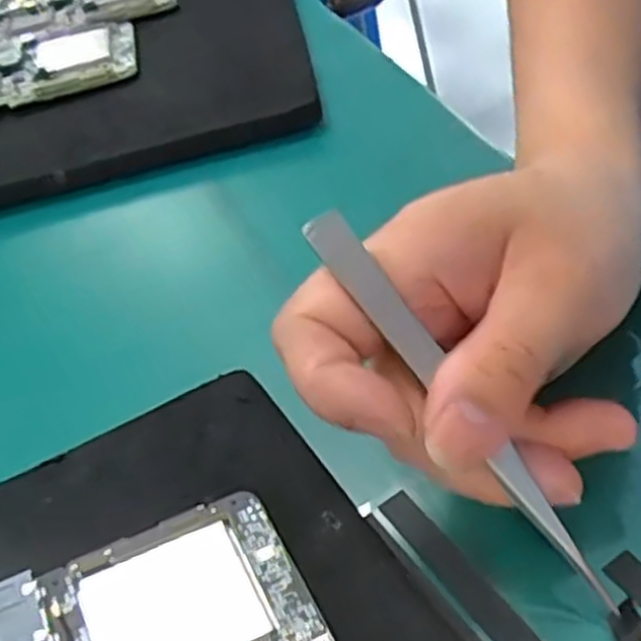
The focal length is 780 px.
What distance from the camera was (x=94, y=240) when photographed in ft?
1.307

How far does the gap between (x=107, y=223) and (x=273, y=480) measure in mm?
198

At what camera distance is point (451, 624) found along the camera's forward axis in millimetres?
197

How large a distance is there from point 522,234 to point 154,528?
13.0 centimetres

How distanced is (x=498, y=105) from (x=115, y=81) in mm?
1377

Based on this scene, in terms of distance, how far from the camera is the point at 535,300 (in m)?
0.187

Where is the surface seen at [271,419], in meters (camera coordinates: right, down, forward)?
(-0.015, 0.034, 0.261)

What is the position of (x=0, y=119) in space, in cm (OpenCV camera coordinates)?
(-15.6, -9.6, 44.9)

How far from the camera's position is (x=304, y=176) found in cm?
39.6

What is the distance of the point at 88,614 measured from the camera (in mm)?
207

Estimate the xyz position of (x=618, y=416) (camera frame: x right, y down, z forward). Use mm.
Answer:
(79, 25, 195)

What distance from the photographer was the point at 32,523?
0.241 metres

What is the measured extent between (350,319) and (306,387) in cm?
2.1

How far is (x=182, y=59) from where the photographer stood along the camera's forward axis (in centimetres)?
45.9

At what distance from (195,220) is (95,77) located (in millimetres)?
115

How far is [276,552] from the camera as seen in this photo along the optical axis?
215mm

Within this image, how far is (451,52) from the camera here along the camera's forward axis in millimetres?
1728
